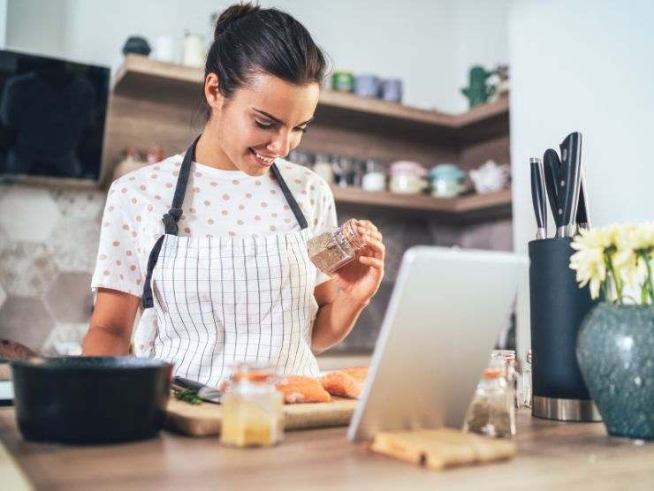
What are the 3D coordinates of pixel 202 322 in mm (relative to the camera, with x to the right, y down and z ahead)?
(-260, 162, 1472)

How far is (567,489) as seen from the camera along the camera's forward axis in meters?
0.61

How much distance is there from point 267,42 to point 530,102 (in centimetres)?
152

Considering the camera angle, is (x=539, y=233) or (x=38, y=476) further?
(x=539, y=233)

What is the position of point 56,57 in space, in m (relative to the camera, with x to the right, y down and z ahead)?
(-1.01, -0.70, 2.63)

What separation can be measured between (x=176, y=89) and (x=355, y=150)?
3.27 feet

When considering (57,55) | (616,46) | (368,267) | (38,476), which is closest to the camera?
(38,476)

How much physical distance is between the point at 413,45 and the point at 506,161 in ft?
2.68

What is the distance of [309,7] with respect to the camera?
11.1ft

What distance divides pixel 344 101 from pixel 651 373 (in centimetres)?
241

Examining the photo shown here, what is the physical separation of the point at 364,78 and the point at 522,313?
1324mm

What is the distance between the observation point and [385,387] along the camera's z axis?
75 cm

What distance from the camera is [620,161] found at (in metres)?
2.29

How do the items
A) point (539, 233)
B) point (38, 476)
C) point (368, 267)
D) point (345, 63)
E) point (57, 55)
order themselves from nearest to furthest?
point (38, 476) < point (539, 233) < point (368, 267) < point (57, 55) < point (345, 63)

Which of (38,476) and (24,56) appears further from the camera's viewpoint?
(24,56)

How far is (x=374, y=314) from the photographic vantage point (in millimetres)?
3443

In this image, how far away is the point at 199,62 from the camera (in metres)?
2.77

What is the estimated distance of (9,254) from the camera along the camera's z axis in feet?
8.82

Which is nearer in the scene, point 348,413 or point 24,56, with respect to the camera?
point 348,413

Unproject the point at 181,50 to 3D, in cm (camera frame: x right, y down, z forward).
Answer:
(-62, -83, 300)

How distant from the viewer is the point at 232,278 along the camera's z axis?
1.47 m

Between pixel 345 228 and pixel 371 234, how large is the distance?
2.1 inches

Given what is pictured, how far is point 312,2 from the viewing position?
3.41 meters
